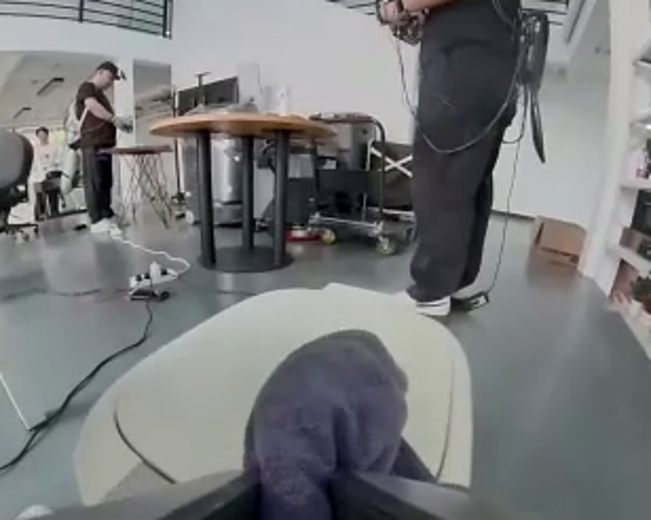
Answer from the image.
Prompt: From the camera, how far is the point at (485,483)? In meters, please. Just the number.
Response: 0.504

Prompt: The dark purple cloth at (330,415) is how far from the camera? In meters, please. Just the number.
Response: 0.104

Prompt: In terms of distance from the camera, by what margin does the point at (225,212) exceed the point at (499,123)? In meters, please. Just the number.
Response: 1.665

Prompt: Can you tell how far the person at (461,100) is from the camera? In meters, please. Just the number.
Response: 0.975

